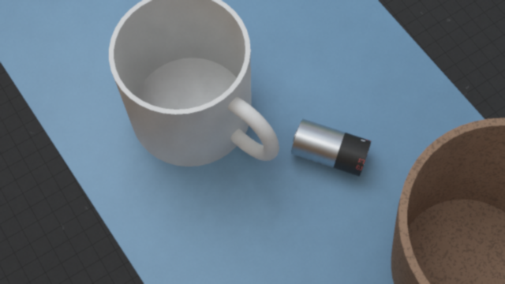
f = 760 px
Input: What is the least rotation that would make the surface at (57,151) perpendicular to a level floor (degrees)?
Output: roughly 86 degrees
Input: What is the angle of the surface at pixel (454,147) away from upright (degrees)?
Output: roughly 6 degrees
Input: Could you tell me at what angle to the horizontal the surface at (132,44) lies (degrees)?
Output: roughly 90 degrees
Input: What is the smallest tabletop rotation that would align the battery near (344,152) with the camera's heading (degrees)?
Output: roughly 69 degrees
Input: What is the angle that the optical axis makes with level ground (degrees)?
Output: roughly 67 degrees
